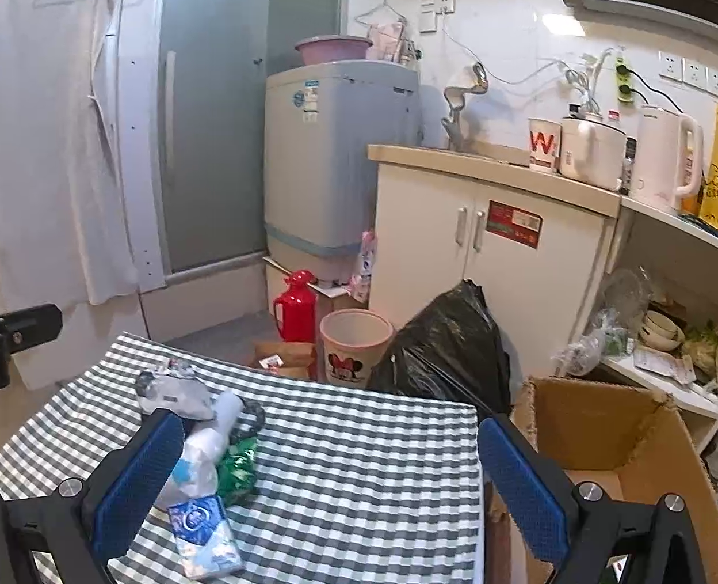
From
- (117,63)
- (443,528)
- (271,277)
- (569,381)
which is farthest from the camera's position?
(271,277)

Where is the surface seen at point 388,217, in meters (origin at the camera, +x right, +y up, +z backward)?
(0.093, 0.231, -1.088)

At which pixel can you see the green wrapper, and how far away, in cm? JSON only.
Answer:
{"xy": [237, 467], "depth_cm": 30.5}

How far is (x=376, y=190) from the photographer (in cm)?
120.0

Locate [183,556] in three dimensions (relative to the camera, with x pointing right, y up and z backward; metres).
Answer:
(-0.145, -0.223, -0.211)

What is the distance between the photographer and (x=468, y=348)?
2.688 feet

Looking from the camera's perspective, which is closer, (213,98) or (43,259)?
(43,259)

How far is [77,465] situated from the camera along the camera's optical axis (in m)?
0.279

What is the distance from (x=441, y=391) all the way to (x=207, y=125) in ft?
4.066

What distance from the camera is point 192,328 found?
1.451 meters

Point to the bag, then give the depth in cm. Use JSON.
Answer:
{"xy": [174, 393], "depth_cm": 31.1}

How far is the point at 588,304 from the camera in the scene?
0.694 metres

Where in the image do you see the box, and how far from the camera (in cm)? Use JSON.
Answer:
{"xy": [619, 452], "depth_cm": 35.1}

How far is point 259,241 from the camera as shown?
5.024 feet

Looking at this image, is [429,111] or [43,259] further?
[429,111]

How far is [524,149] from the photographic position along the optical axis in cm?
107.7

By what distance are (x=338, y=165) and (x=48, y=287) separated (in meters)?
1.102

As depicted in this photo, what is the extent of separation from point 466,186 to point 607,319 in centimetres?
48.1

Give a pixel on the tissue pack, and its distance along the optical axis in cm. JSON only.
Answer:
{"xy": [205, 537], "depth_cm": 22.9}

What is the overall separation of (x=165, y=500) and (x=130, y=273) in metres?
1.132

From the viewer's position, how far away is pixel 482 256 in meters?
0.878
